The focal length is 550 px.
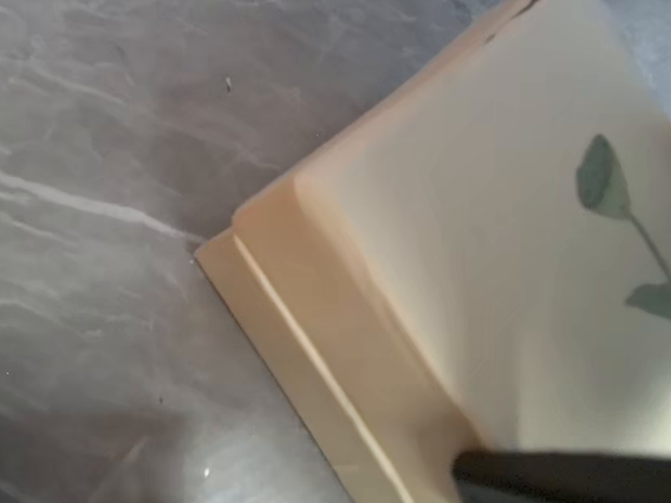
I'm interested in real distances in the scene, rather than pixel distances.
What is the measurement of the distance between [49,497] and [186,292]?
0.153 feet

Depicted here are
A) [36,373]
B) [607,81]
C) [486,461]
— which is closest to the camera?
[486,461]

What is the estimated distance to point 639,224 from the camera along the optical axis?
11.4cm

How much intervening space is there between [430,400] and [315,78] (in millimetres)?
90

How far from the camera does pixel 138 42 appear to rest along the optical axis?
0.12 m

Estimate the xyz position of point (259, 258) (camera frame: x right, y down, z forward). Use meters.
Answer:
(-0.013, 0.001, 0.090)

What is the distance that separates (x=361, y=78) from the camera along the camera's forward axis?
0.502 feet

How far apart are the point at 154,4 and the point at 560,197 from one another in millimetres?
95

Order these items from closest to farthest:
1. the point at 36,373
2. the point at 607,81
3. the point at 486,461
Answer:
1. the point at 486,461
2. the point at 36,373
3. the point at 607,81

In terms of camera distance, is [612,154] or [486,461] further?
[612,154]

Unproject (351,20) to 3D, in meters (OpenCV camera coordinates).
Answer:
(0.003, -0.060, 0.154)

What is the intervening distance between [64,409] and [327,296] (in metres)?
0.06

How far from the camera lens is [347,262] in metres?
0.08

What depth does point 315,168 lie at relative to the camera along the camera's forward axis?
0.08 metres

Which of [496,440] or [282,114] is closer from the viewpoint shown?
[496,440]

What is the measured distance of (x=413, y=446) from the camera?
9.3 cm

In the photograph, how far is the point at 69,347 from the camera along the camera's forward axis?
10.3 centimetres

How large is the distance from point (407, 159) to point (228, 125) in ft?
0.19

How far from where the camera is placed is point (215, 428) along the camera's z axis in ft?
0.39

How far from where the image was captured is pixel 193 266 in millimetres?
119

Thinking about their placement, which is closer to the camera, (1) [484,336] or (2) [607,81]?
(1) [484,336]

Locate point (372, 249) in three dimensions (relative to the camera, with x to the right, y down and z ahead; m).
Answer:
(0.004, 0.000, 0.079)

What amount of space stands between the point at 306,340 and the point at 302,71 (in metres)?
0.07
